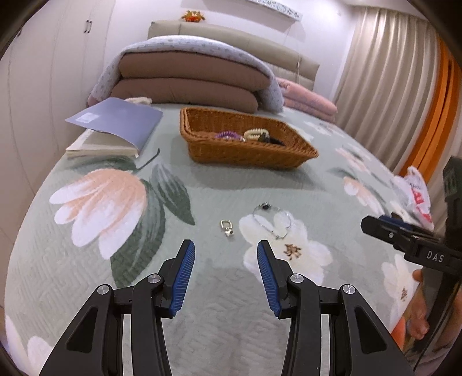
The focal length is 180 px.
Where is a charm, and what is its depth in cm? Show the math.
Location: (227, 227)
Endpoints: (223, 219), (231, 236)
Apparent size = sqrt((231 - 223)**2 + (236 - 219)**2) = 19 px
True size ~ 2.5 cm
Distance from the camera = focal length * true size / apparent size = 180 * 2.5 / 19 = 23.7 cm
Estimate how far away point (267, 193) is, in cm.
30.3
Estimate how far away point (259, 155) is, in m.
0.325
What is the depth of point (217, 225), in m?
0.228
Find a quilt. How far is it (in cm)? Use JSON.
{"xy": [202, 318], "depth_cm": 13.9}
